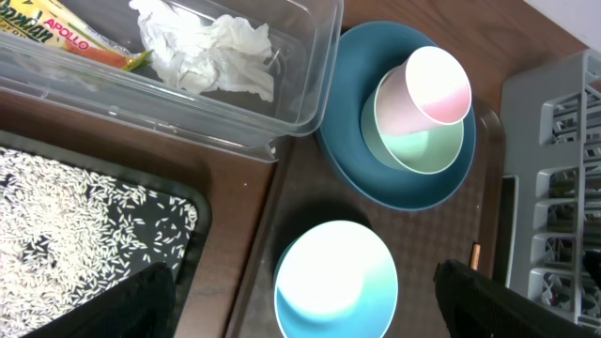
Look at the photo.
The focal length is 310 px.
(1) Estimate the distance from the fingertips to the tissue at (208, 57).
Solution: 231 mm
(2) The brown serving tray at (430, 236) — how far ahead of the fingertips along the approach axis?
Solution: 224 mm
(3) How far the fingers are from the pale blue-white bowl at (336, 281)?
Solution: 231 mm
(4) Along the direction of approach, how far does the pink cup at (424, 95) lie ahead of the tips?
Solution: 239 mm
(5) what's the side-to-side gap from the fingers to the dark blue plate at (377, 46)
Solution: 83 mm to the right
(6) To center the gripper on the pale green bowl at (423, 153), go left or right?
Solution: right
